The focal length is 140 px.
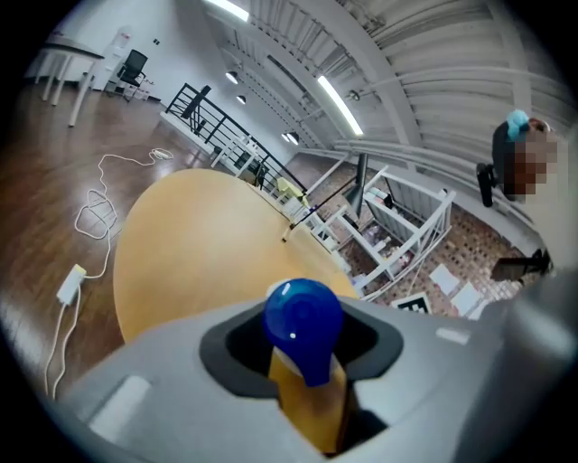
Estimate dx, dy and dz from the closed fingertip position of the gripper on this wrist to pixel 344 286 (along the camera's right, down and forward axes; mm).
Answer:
(256, 246, 563)

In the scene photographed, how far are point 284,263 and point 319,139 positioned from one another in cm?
491.6

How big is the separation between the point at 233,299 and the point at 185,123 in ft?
12.54

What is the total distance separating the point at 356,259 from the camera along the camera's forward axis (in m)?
1.81

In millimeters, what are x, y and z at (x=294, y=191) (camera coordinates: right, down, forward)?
(0, -752, 2575)

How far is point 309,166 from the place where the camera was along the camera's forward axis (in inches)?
174.56

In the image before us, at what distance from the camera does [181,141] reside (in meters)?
1.86

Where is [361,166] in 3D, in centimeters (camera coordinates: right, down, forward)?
(30.7, -29.2, 55.8)

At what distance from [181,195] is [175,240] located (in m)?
0.13

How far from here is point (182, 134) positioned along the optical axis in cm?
203.5

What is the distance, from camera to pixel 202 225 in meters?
0.24

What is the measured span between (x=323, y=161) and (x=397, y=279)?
3.91 m

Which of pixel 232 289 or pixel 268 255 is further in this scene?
pixel 268 255

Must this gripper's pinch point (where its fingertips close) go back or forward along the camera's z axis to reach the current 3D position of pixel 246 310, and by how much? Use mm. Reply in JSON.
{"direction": "back", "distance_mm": 31}

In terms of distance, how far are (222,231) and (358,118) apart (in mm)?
3309

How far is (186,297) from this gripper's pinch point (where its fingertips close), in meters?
0.15

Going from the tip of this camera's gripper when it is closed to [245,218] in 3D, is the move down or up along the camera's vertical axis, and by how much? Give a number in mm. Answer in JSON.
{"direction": "up", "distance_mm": 89}

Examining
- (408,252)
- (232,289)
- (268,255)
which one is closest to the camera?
(232,289)

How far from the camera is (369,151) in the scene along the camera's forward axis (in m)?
2.45

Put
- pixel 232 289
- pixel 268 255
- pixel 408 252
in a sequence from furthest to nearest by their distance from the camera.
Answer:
pixel 408 252 > pixel 268 255 > pixel 232 289

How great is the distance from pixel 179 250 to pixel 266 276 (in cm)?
17.9

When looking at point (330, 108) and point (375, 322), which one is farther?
point (330, 108)

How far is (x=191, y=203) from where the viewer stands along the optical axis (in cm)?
25.0

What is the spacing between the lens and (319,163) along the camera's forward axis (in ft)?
13.61

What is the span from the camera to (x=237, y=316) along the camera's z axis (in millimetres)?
70

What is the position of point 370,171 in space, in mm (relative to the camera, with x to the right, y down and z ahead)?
(1614, -1253, 2557)
